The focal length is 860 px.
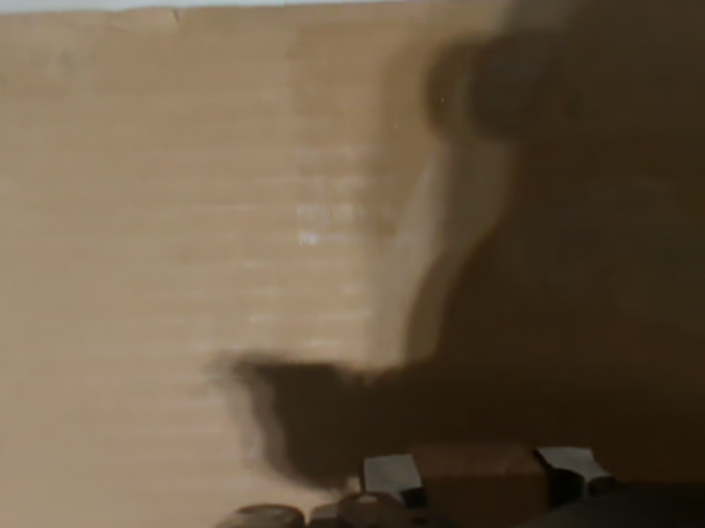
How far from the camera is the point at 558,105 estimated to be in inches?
9.41

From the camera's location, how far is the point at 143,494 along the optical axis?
24.0cm

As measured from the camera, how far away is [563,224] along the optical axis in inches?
9.42

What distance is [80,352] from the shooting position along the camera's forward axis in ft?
0.785

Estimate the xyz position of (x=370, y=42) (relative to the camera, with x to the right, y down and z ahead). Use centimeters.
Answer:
(0.5, -6.1, 23.8)

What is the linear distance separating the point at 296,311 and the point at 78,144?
0.250 feet

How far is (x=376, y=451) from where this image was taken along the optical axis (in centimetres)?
24.1

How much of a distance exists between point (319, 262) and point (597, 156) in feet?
0.269

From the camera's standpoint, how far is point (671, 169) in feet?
0.786

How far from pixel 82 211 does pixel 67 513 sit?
0.086 metres

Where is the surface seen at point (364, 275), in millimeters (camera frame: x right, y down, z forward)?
(3, 3, 239)

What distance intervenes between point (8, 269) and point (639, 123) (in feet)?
0.589

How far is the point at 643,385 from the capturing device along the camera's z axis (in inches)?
9.48

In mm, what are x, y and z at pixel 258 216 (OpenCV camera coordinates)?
(-26, -13, 238)

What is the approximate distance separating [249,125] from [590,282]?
0.341 ft

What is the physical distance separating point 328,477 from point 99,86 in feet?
0.416

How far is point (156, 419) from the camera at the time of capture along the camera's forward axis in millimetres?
240

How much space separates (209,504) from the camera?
9.47 inches
